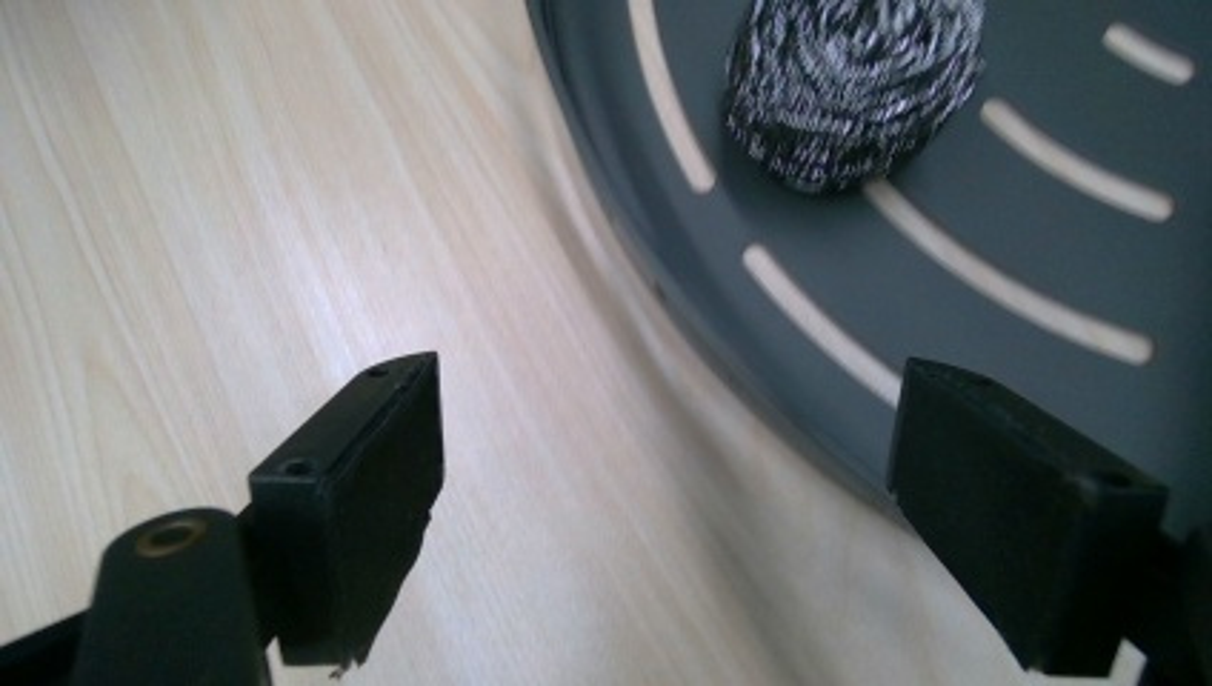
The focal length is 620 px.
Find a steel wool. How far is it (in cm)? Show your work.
Position in the image: (856, 87)
Endpoints: (727, 97), (967, 97)
Apparent size = 967 - 727 = 240 px
Actual size: about 5.7 cm
Distance = focal length * actual size / apparent size = 620 * 5.7 / 240 = 14.7 cm
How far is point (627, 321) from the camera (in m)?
0.181
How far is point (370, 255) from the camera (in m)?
0.192
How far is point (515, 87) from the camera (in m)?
0.195
